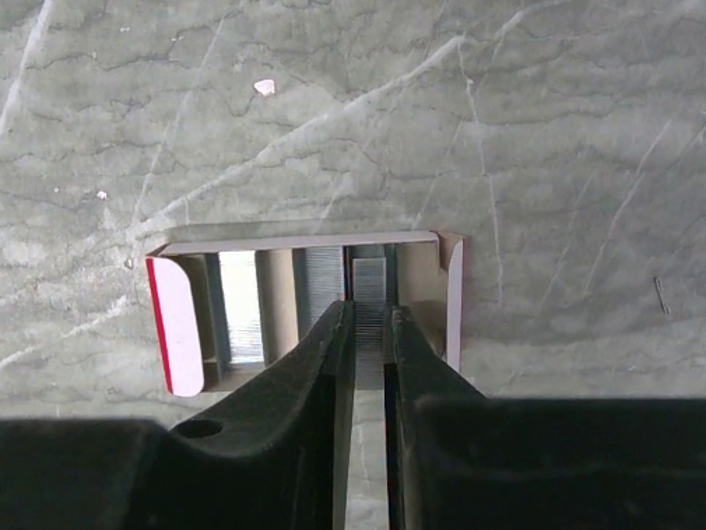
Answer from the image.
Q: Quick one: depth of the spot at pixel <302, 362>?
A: 4.1 in
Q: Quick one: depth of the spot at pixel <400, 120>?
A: 5.6 in
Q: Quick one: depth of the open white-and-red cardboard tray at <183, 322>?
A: 5.9 in
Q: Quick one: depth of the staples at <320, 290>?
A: 6.2 in
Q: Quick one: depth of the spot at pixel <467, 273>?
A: 6.2 in
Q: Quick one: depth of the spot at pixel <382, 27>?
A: 5.3 in
